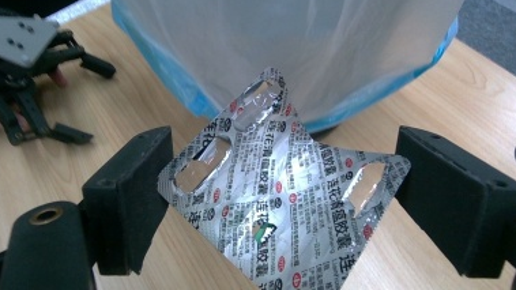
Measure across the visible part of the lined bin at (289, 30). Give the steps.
True size: about 24.4 cm
Edges: (139, 47), (445, 47)
Size in the image = 445 - 139 = 306 px
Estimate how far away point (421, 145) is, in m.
0.085
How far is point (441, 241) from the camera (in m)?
0.079
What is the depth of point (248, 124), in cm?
9.2
